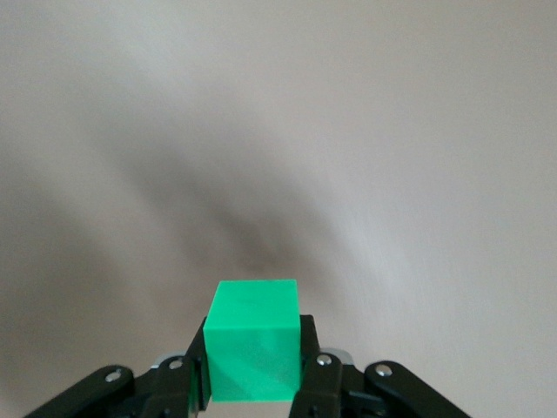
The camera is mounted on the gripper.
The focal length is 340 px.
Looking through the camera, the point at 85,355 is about 243 mm away.
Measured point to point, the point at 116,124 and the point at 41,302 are 142 mm apart.
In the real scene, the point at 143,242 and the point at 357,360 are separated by 170 mm, point to point.
